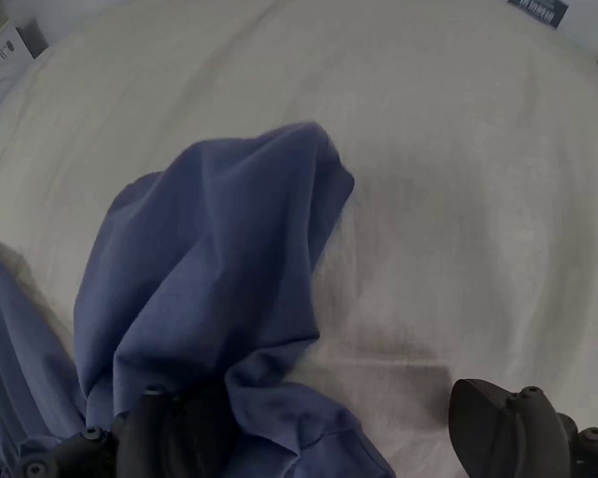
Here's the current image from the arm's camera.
1. Camera distance of the spot at (x=533, y=270), in cm? Reply in plain English.
About 9.2 cm from the camera.
2. Check whether the distance from the camera to the spot at (x=528, y=217) exceeds 6 cm. Write 1 for yes and 0 for no.
1
3. Give the depth of the spot at (x=365, y=138) relative to the camera. Use cm. Reply in plain English.
The spot at (x=365, y=138) sits about 12.9 cm away.
4. I wonder if the spot at (x=568, y=268) is further away from the camera than the spot at (x=159, y=127). Write 1 for yes and 0 for no.
0
5. distance camera the spot at (x=546, y=136)
Use cm. Reply in plain English.
About 11.7 cm.
6. What is the distance between the camera and the spot at (x=132, y=165), in cm? Reply in plain English.
I'd estimate 16.3 cm.
